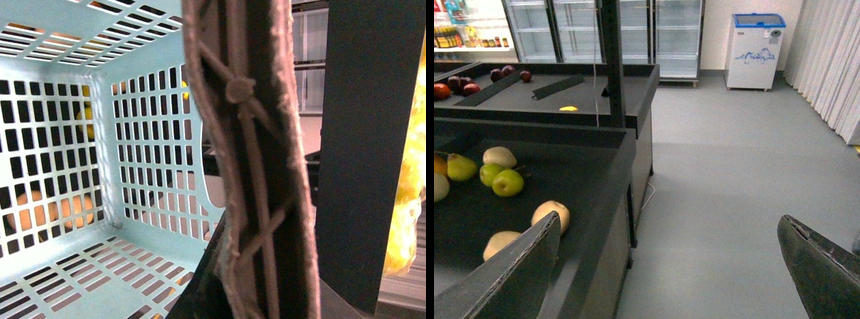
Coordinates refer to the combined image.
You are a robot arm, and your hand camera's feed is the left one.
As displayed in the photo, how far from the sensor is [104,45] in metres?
0.25

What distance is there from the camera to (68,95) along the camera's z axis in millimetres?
300

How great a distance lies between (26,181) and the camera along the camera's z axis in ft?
0.90

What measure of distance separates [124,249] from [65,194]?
0.09 meters

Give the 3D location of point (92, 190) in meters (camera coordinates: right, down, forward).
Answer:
(-0.146, 0.038, 0.328)

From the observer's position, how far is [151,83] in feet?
1.07

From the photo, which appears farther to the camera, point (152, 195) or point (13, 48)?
point (152, 195)

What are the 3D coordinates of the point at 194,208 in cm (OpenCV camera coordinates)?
(-2.0, 5.5, 30.1)

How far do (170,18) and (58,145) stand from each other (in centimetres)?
18.9

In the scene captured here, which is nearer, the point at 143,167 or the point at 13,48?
the point at 13,48

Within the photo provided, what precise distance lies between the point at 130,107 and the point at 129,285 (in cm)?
18.9

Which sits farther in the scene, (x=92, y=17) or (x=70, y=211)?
(x=70, y=211)

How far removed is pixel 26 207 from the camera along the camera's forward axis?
27.6cm

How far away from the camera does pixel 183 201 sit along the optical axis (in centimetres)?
30.9

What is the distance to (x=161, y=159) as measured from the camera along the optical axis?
0.28 meters

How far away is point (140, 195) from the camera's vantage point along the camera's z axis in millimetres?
325

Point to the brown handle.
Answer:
[262, 200]

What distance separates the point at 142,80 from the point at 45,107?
109 millimetres
